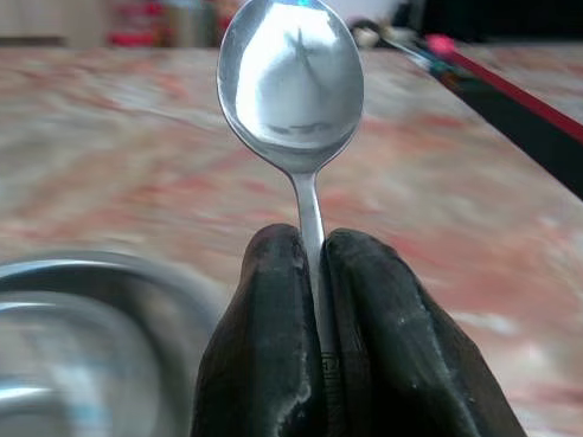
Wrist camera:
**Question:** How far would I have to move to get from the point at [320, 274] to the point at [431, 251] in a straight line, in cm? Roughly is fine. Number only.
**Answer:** 24

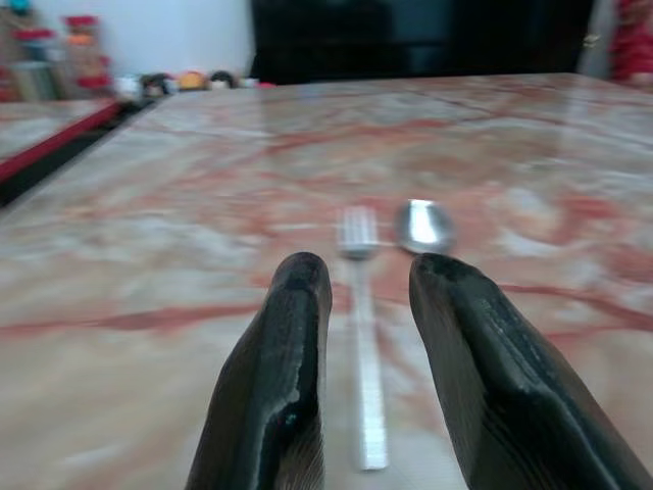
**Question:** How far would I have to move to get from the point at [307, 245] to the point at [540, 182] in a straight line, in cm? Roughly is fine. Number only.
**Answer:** 23

